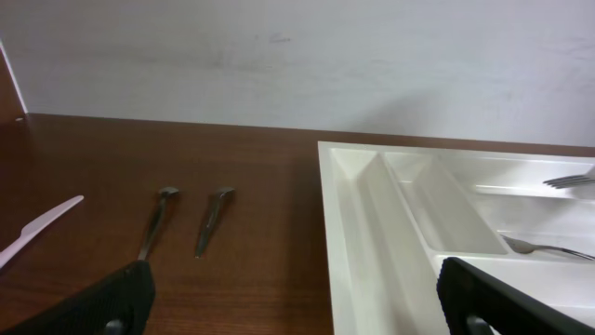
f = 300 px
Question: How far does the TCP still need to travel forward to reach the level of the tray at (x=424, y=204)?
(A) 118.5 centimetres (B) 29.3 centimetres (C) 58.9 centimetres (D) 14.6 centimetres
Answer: B

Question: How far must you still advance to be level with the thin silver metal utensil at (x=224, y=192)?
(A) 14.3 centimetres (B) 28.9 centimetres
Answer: B

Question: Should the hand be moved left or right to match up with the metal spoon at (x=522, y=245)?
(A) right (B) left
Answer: A

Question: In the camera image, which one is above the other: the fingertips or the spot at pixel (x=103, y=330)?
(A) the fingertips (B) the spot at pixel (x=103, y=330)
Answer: A

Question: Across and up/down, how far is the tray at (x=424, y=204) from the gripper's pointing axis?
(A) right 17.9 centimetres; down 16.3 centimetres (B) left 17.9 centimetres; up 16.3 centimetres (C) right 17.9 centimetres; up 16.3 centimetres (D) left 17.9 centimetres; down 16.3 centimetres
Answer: A

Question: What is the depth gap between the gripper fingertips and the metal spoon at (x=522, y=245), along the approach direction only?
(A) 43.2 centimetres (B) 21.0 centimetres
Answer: B

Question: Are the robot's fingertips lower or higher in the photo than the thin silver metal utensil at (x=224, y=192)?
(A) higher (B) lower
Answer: B

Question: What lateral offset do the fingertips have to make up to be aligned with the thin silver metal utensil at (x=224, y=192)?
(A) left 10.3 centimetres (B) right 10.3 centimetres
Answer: A

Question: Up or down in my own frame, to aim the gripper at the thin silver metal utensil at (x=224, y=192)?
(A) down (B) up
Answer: A

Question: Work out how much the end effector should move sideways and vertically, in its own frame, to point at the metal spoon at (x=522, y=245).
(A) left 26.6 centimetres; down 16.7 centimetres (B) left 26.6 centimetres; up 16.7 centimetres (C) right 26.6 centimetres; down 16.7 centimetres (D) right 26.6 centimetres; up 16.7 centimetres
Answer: C

